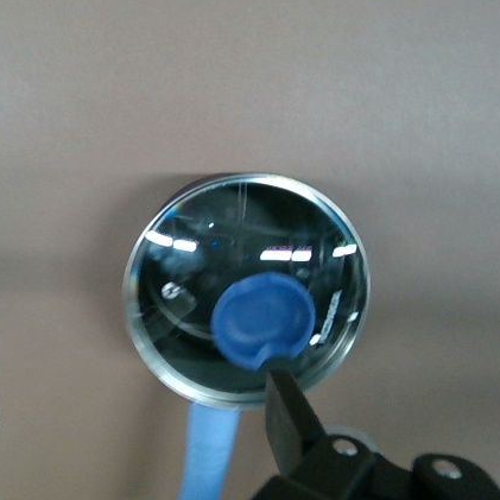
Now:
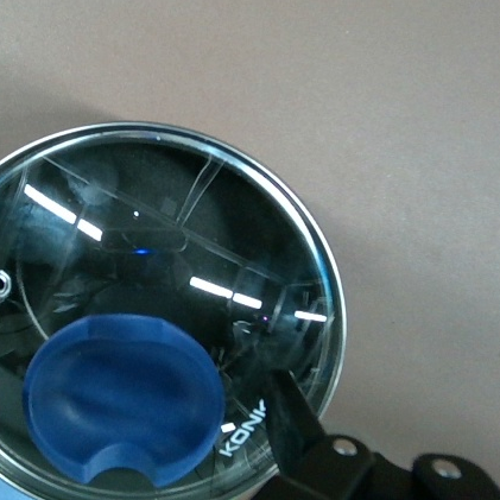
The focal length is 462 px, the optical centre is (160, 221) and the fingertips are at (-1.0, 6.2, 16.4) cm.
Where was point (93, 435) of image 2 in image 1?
[254, 343]
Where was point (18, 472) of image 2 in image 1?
[209, 393]
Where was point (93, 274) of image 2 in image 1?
[216, 267]
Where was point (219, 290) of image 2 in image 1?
[281, 255]
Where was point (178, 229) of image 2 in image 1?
[241, 226]
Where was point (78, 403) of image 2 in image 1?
[242, 329]
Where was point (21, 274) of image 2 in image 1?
[181, 281]
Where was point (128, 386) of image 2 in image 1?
[262, 312]
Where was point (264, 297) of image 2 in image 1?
[311, 249]
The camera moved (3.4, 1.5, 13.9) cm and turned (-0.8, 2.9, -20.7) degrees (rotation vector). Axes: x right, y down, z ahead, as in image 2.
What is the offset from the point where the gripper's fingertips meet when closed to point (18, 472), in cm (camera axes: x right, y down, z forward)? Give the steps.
Match in image 1: (209, 393)
Lens distortion: small
With the camera's turn undone = (209, 393) rotated by (0.8, -2.9, 20.7) degrees = (123, 388)
Parallax in x = 123 - 18 = 105 px
Pixels from centre = 123 - 160 = -37 px
Depth = (focal length · move right - pixels from centre · move ahead) / parallax = (462 · 3.4 - (-37) · 13.9) / 105 = (1570.8 - (-514.3)) / 105 = 2085.1 / 105 = 19.9 cm
Right of the camera ≈ -6.2 cm
Down from the camera ≈ 11.0 cm
From the fingertips = (right, down, depth) - fingertips = (-6.2, 11.0, 19.9) - (-1.0, 6.2, 16.4) = (-5.2, 4.8, 3.5) cm
Between the fingers? no
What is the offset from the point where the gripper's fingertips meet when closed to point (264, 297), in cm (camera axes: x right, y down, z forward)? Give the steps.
Match in image 1: (311, 249)
Lens distortion: small
With the camera's turn undone = (311, 249) rotated by (0.8, -2.9, 20.7) degrees = (268, 289)
Parallax in y = 289 - 297 = -8 px, too small to triangulate
Estimated depth ≈ 22.8 cm
Right of the camera = (x - centre x) · depth / focal length = (264 - 160) · 22.8 / 462 = 5.1 cm
Down from the camera = (y - centre y) · depth / focal length = (297 - 221) · 22.8 / 462 = 3.8 cm
From the fingertips = (right, down, depth) - fingertips = (5.1, 3.8, 22.8) - (-1.0, 6.2, 16.4) = (6.1, -2.4, 6.4) cm
Between the fingers? no
